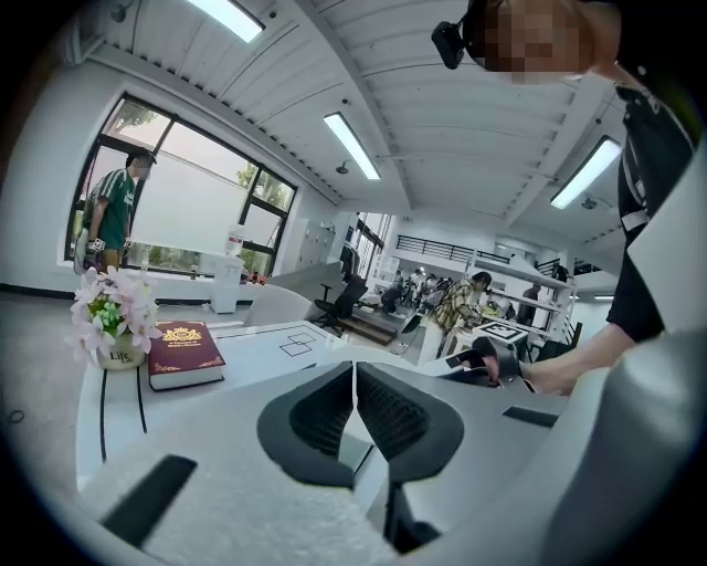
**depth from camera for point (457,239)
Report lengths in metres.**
4.55 metres

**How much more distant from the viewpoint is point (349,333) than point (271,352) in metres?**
2.43 metres

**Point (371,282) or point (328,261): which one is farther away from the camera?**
Point (371,282)

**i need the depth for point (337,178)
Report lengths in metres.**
3.17 metres

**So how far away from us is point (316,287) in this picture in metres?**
3.27 metres

